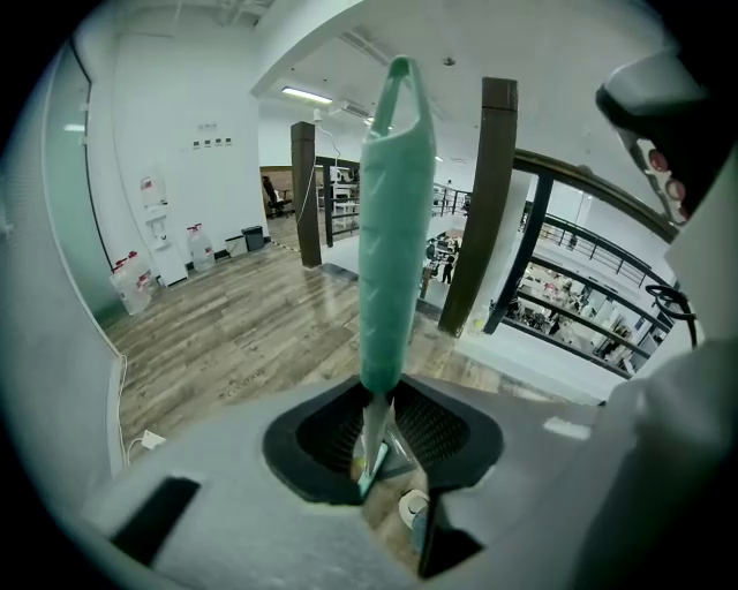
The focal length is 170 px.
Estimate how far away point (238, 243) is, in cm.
193.0
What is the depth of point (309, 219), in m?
1.45
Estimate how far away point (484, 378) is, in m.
0.74
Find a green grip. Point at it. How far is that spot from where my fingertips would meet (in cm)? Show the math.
Where the fingertips would meet: pixel (386, 370), depth ≈ 11.0 cm
Green grip: pixel (398, 165), depth ≈ 5.5 cm
Forward = object depth - fingertip depth = 5.5 - 11.0 = -5.5 cm
Right of the fingertips ≈ 0.1 cm
Down from the fingertips ≈ -9.8 cm
Total distance = sqrt(forward^2 + right^2 + down^2) = sqrt((-5.5)^2 + 0.1^2 + (-9.8)^2) = 11.2 cm
